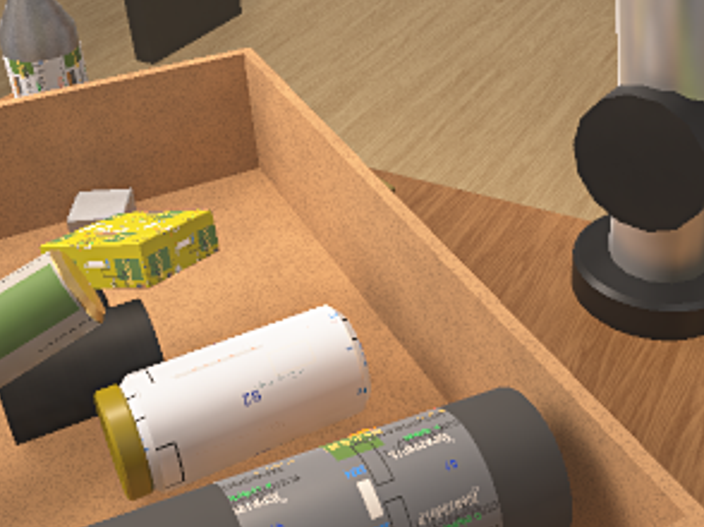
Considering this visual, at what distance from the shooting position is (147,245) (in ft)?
2.115

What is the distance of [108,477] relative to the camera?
64.9cm

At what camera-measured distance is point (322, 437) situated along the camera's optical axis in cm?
65.9

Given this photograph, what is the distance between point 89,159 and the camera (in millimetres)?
867

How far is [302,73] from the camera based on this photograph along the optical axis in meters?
2.799

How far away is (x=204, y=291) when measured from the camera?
79.5cm

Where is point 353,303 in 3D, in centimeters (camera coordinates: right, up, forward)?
(0.2, -3.0, 76.8)

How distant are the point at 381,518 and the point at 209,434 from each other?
17.5cm

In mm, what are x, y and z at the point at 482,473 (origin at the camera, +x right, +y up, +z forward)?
(62, -99, 472)

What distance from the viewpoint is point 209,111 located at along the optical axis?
88.9 cm

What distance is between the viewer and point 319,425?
635mm

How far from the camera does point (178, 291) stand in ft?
2.616

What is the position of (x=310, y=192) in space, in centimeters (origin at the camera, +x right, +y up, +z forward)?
(-3.4, 5.8, 81.7)
